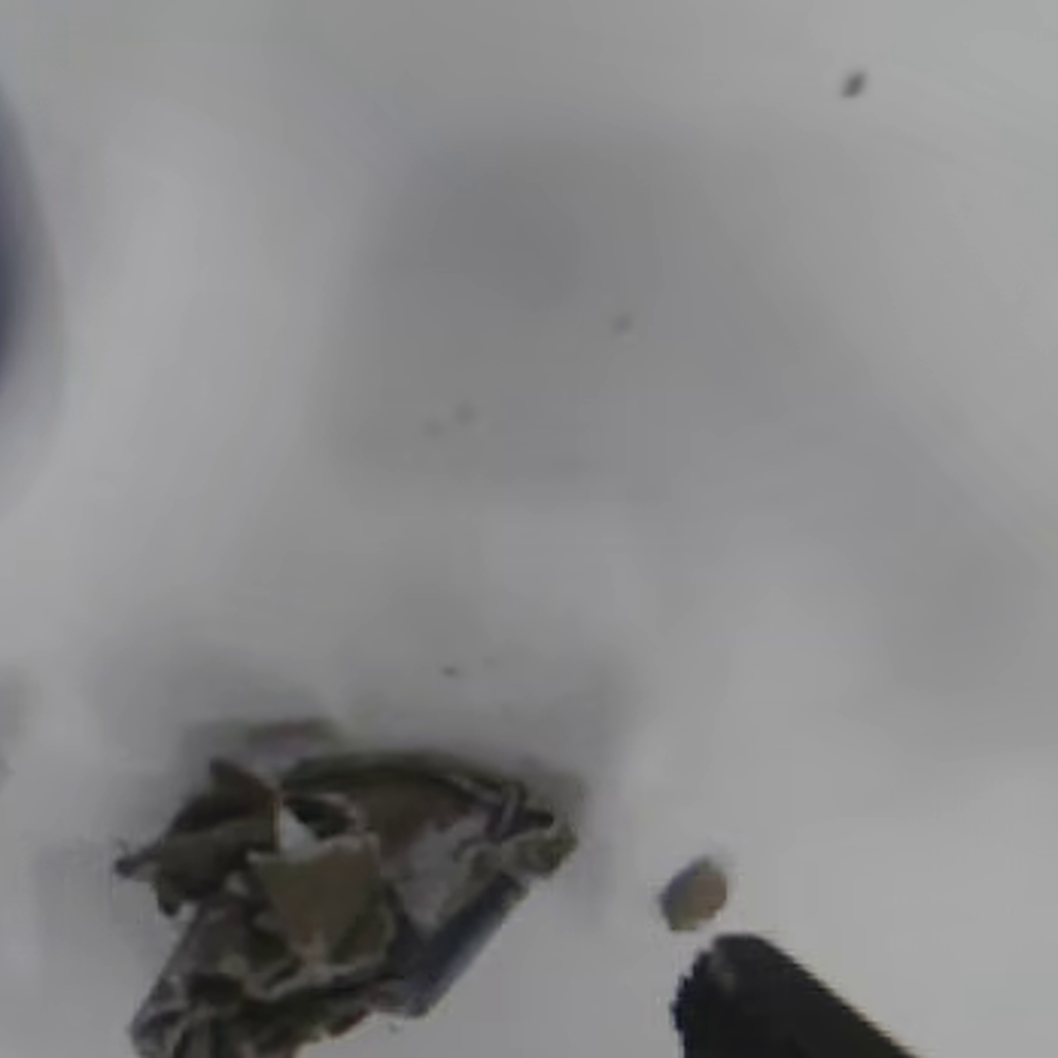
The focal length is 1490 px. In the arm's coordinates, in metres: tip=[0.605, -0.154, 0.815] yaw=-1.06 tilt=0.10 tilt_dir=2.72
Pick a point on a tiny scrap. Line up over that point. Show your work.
Tiny scrap: at (338, 883)
Where the gripper would land: (299, 985)
Gap right in the picture ~ 0.003 m
Gap up in the picture ~ 0.007 m
Picture right, in the arm's axes = (cos(yaw), sin(yaw)) = (cos(-1.06), sin(-1.06)) = (0.489, -0.872)
Picture up, in the arm's axes = (-sin(yaw), cos(yaw)) = (0.872, 0.489)
Move = gap right * picture right + gap up * picture up = 0.003 * (0.489, -0.872) + 0.007 * (0.872, 0.489) = (0.008, 0.001) m
New position = tip + move = (0.605, -0.154) + (0.008, 0.001) = (0.613, -0.153) m
Distance to move = sqrt(0.008**2 + 0.001**2) = 0.008 m
Lined up to begin with (within 0.02 m)? 0.008 < 0.02, so yes
